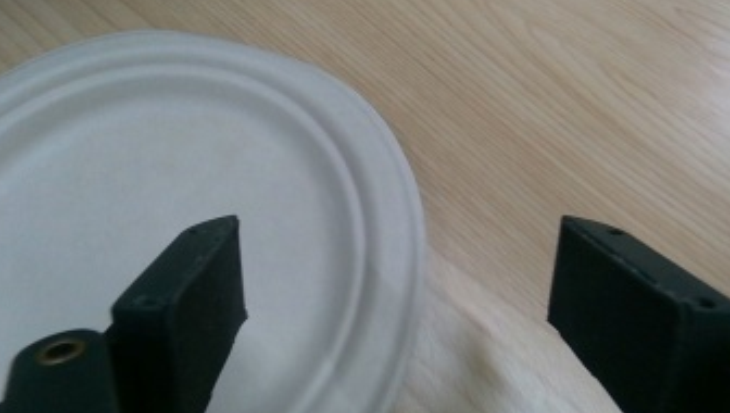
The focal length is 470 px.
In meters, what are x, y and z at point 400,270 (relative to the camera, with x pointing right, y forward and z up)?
(0.010, 0.138, -0.019)

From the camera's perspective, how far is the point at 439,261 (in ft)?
0.473

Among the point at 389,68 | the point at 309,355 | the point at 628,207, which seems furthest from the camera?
the point at 389,68

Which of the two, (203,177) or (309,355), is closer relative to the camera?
(309,355)

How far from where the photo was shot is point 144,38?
7.05 inches

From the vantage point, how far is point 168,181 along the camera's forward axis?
0.509ft

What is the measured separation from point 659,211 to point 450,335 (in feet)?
0.260

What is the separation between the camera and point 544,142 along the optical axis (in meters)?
0.163

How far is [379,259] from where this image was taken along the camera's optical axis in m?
0.139

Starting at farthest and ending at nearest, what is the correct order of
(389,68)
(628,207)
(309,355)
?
(389,68)
(628,207)
(309,355)

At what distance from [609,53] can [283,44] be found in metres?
0.124

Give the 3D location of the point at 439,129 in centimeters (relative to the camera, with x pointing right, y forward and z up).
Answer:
(2.6, 16.5, 2.7)

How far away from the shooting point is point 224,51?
173 mm

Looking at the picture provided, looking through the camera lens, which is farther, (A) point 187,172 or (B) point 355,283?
(A) point 187,172

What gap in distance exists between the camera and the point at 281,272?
0.468 ft

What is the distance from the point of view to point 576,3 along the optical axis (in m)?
0.193

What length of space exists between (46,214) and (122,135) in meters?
0.035

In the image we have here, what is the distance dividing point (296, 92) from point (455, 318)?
94mm

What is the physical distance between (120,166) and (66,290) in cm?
4.3

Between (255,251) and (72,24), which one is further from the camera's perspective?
(72,24)

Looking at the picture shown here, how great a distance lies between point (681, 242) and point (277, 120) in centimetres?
13.5

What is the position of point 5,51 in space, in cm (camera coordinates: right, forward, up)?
(-14.0, 18.1, 6.0)

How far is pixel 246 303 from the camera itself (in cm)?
13.9
